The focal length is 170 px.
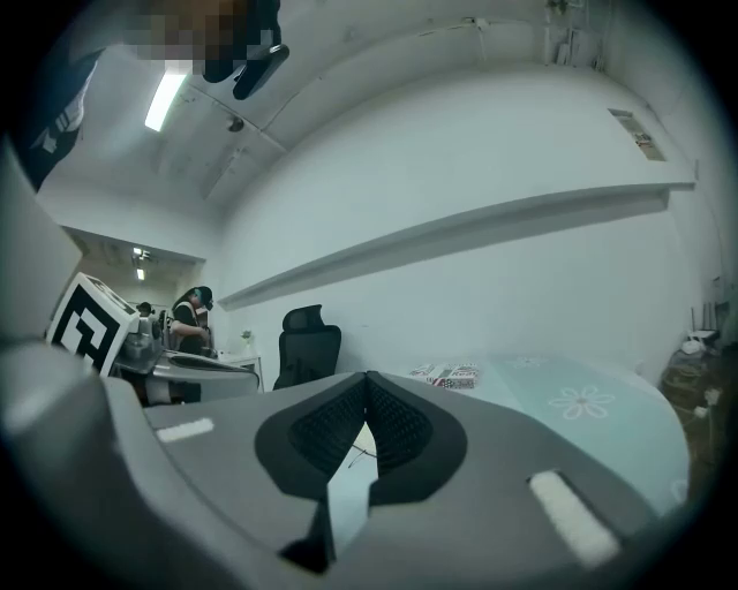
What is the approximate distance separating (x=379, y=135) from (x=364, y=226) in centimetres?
82.1

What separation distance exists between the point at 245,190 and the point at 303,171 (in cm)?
147.1

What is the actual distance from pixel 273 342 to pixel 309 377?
892mm

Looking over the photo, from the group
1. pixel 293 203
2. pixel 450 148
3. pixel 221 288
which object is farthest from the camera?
pixel 221 288

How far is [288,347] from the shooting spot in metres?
1.117

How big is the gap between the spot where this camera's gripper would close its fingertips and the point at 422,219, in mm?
942

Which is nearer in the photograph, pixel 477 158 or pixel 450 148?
pixel 477 158

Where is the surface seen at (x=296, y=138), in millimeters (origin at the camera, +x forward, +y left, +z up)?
(1580, 852, 1787)

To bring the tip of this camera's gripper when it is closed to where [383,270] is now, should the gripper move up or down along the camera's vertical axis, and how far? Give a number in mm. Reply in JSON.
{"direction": "up", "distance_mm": 183}

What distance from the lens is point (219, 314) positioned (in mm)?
2098

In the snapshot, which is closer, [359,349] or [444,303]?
[444,303]

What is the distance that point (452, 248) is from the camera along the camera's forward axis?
944mm

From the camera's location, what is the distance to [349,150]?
1.208 metres

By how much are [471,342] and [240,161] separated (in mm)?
3105

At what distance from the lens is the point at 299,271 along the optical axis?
1.376 metres

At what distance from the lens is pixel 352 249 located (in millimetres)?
1119

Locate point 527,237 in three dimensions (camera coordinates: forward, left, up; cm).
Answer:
(75.3, -88.5, 29.2)

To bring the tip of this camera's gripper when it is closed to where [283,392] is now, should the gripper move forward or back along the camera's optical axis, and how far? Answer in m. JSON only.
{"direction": "back", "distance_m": 0.029}

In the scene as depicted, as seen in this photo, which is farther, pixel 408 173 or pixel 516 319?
pixel 408 173

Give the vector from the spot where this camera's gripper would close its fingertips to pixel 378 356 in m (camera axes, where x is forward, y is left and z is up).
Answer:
(0.960, -0.068, -0.372)

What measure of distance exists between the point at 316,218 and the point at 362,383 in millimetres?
1367

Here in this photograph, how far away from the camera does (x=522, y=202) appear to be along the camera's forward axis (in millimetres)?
678

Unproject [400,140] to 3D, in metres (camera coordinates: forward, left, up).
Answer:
(1.007, -0.225, 1.075)

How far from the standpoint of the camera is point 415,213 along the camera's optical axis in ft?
2.974

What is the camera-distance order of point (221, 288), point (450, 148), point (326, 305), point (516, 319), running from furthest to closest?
point (221, 288)
point (326, 305)
point (450, 148)
point (516, 319)

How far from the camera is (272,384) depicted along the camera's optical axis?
4.967 feet

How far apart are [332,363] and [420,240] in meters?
0.897
